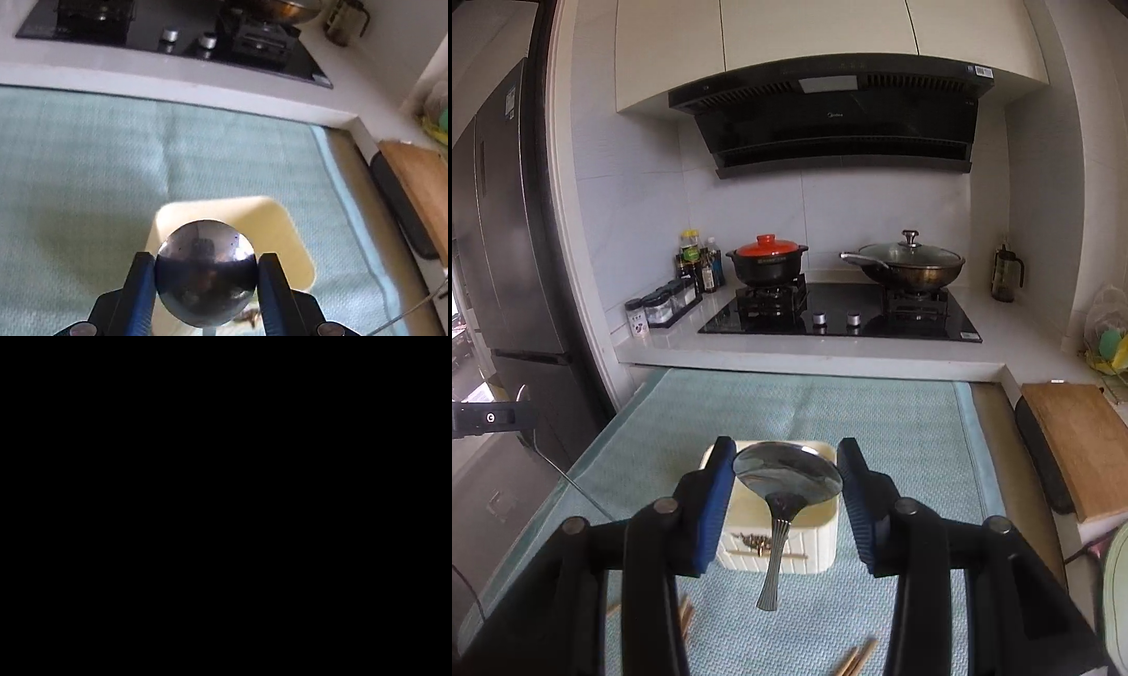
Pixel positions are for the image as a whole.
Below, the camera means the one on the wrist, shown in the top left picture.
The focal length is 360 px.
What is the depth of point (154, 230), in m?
0.369
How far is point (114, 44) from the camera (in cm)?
70.7
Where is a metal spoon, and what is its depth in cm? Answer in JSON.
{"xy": [205, 280], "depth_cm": 12.6}
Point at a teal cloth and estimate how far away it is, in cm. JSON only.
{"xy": [68, 165], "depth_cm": 53.8}
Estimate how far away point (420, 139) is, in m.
0.844
